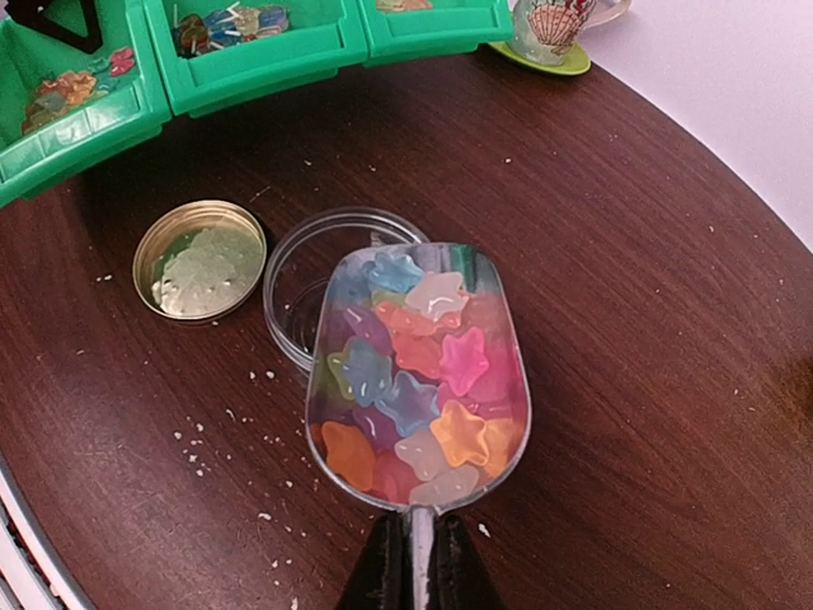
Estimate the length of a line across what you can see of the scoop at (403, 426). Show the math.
Physical size ≈ 5.5 cm
Opposite edges: (307, 433), (530, 419)
Size in pixels = √((530 − 307)² + (433 − 419)²) = 223 px
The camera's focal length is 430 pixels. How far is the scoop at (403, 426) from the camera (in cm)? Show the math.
Depth = focal length × physical size ÷ size in pixels = 430 × 5.5 ÷ 223 = 10.6 cm
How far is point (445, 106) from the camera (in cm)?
35.6
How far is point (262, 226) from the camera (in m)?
0.265
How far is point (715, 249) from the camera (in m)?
0.342
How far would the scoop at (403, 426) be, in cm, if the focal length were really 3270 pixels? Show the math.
Depth = focal length × physical size ÷ size in pixels = 3270 × 5.5 ÷ 223 = 80.7 cm
